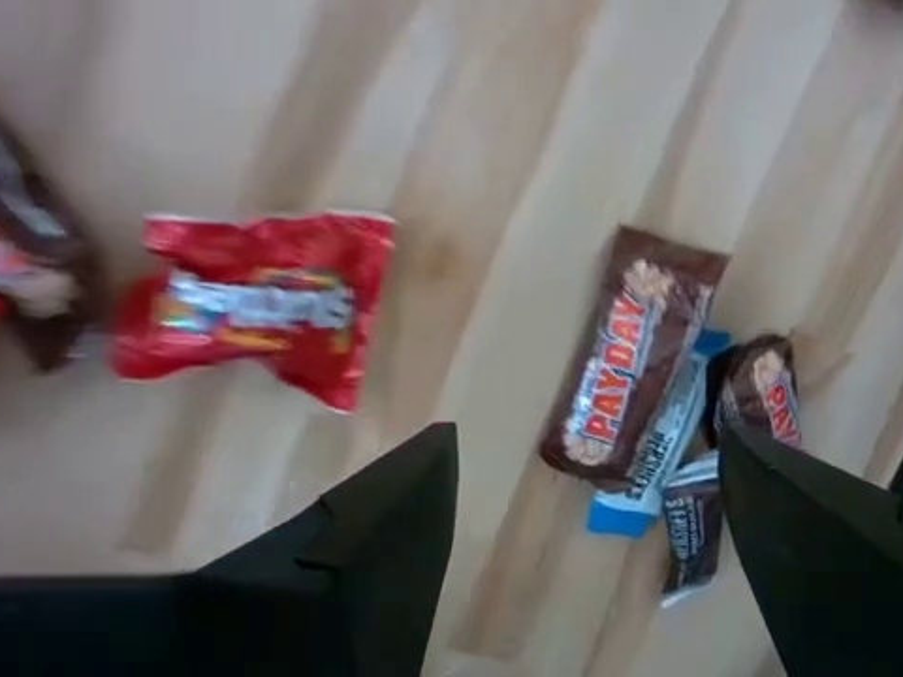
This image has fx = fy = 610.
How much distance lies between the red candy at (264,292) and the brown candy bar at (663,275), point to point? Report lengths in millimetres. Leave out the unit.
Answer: 140
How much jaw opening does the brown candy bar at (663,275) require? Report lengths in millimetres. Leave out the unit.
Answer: 36
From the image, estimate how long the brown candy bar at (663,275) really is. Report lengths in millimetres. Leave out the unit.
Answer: 98
